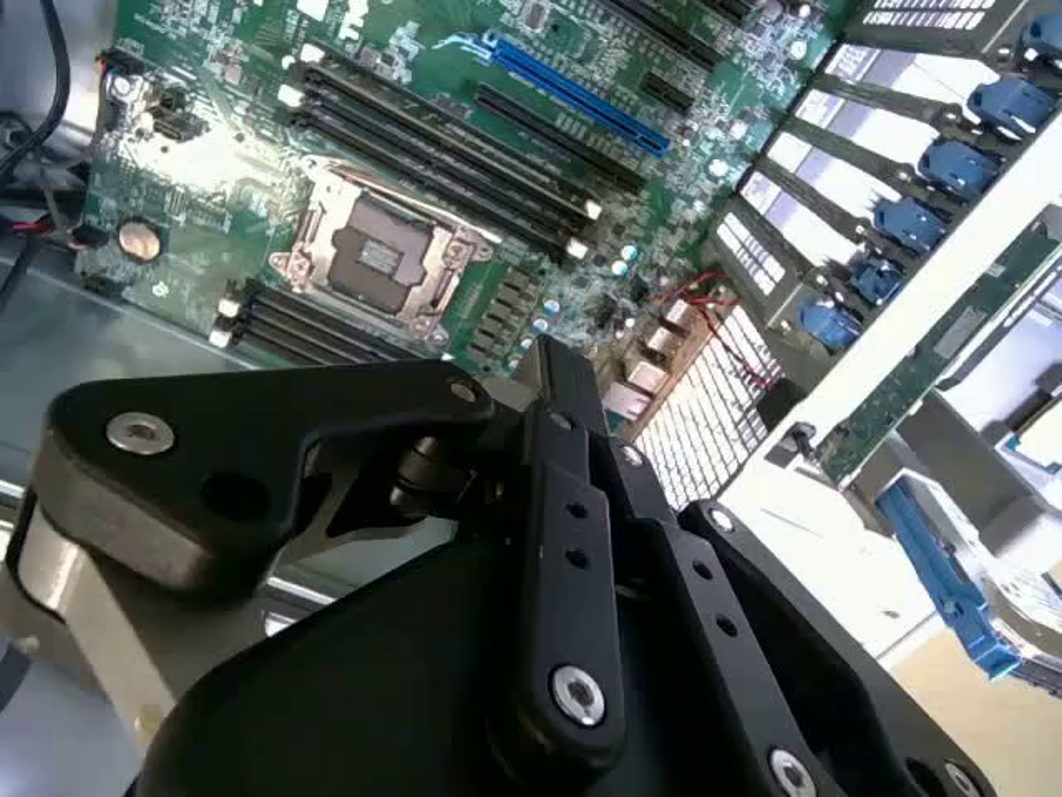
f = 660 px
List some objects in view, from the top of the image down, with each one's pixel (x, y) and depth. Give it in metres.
1. blue and silver bracket: [493, 48]; 0.292 m
2. blue and silver bracket: [1014, 105]; 0.190 m
3. black cable: [57, 112]; 0.273 m
4. blue and silver bracket: [956, 166]; 0.200 m
5. green motherboard: [199, 180]; 0.324 m
6. blue and silver bracket: [910, 223]; 0.209 m
7. blue and silver bracket: [876, 279]; 0.221 m
8. blue and silver bracket: [833, 326]; 0.227 m
9. green circuit board card: [852, 444]; 0.344 m

